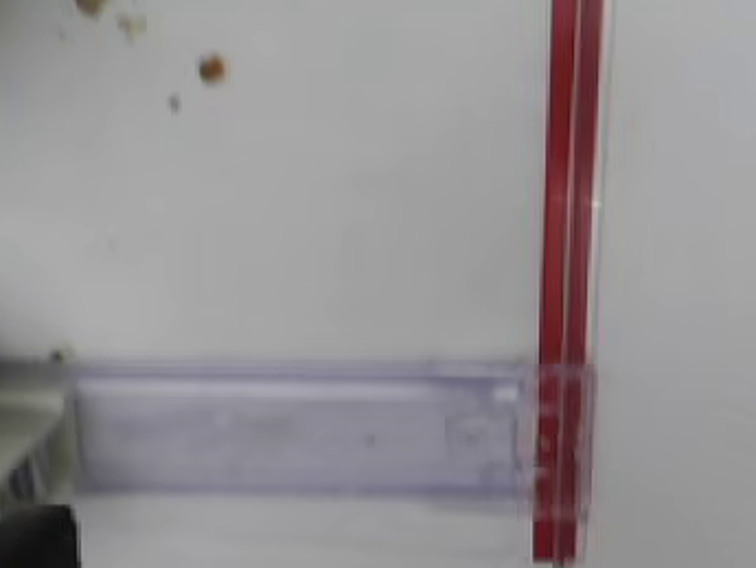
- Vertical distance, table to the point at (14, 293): 0.0 centimetres.
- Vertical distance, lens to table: 21.7 centimetres.
